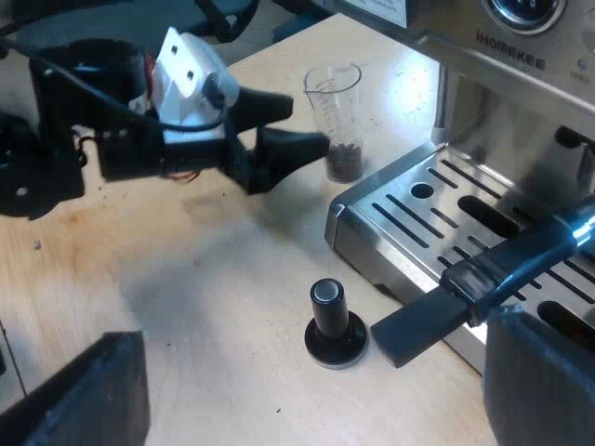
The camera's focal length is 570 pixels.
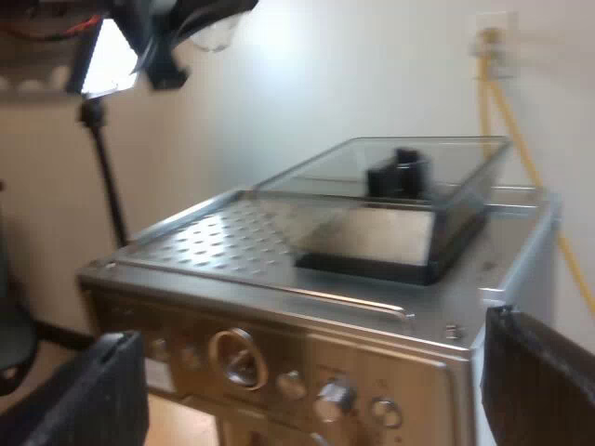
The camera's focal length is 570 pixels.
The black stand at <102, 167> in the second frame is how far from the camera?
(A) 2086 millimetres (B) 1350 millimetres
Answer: (B)
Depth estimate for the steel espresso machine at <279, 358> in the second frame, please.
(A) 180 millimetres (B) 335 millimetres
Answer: (B)
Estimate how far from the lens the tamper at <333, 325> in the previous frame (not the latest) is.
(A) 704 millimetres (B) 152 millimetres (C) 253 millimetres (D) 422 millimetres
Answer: (D)
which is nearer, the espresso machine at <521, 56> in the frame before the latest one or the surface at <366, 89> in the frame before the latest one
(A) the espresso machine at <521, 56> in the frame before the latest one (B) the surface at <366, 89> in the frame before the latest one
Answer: (A)
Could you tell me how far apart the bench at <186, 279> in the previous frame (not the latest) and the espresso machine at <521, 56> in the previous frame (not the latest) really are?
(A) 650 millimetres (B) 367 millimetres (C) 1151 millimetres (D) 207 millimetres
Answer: (B)
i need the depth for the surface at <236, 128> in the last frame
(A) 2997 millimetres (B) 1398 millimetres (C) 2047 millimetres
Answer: (B)
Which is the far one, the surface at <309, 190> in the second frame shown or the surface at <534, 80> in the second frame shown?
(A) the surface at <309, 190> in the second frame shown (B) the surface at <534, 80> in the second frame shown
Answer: (B)
